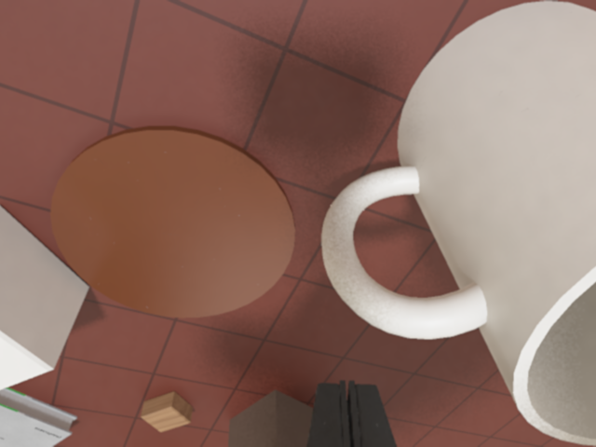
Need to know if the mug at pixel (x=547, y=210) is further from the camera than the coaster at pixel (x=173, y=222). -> No
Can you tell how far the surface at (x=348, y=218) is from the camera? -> The depth is 14.4 cm.
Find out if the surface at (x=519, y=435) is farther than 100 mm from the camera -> Yes
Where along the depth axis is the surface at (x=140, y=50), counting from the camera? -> Looks like 15.2 cm.
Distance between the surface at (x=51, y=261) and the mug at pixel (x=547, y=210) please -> I'd say 19.3 cm.
